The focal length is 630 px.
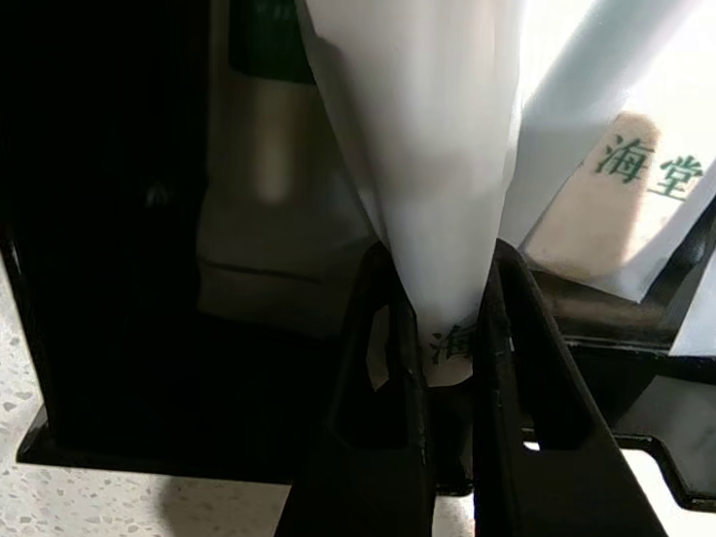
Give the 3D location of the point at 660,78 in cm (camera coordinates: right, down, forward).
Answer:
(5.3, -3.3, 10.9)

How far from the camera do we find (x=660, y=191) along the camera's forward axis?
0.403ft

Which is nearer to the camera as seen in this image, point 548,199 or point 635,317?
point 548,199

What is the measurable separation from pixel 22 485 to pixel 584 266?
0.606ft

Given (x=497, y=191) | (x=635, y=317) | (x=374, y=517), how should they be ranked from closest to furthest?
(x=374, y=517) → (x=497, y=191) → (x=635, y=317)

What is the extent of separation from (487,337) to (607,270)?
0.150 feet

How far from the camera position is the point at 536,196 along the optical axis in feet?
0.406

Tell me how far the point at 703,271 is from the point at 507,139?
0.069 meters

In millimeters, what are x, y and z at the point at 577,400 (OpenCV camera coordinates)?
(32, 19, 90)

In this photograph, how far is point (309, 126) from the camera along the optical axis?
0.378ft

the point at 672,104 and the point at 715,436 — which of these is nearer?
the point at 672,104

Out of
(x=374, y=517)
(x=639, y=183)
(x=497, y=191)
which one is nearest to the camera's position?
(x=374, y=517)

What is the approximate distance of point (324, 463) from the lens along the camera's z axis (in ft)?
0.268

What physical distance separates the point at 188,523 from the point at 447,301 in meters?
0.152

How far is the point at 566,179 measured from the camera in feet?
0.398

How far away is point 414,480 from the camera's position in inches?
3.09

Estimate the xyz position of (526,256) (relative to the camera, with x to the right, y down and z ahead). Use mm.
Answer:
(36, -3, 134)

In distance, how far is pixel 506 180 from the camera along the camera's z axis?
3.97 inches

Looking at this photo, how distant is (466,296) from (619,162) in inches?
1.60

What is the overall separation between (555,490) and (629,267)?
72 millimetres

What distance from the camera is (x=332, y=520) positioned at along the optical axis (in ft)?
0.246

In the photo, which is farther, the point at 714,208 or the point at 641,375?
the point at 641,375

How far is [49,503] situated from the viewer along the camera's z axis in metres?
0.210
